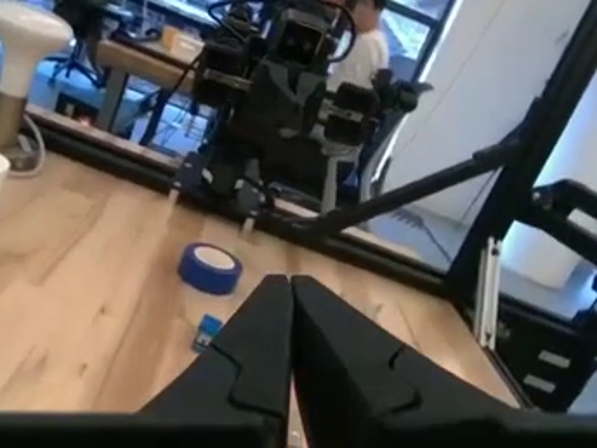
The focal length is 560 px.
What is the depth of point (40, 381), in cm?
35.2
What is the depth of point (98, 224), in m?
0.594
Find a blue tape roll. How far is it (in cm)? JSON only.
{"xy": [210, 270], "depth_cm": 54.3}
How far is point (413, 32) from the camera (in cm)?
432.3
